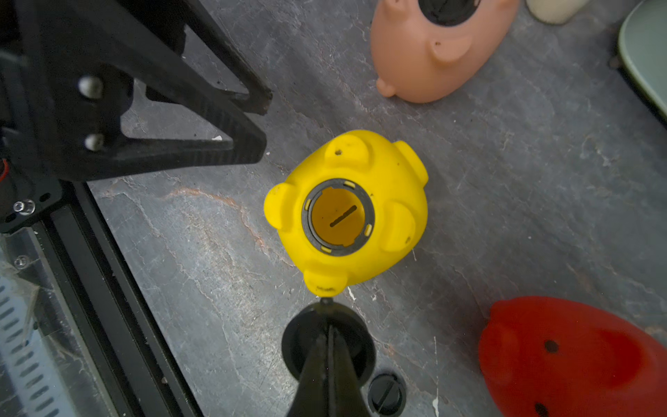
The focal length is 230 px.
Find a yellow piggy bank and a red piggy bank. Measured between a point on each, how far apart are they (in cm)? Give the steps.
Yellow piggy bank: pixel (346, 210), depth ≈ 15.3 cm
Red piggy bank: pixel (568, 361), depth ≈ 14.6 cm
Difference across the image ≈ 16.4 cm
Depth difference = 15.3 − 14.6 = 0.7 cm
Straight-line distance = √(difference across the image² + depth difference²) = √(16.4² + 0.7²) = 16.4 cm
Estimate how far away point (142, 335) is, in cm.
22.4
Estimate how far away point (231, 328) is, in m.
0.227
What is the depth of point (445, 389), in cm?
22.3
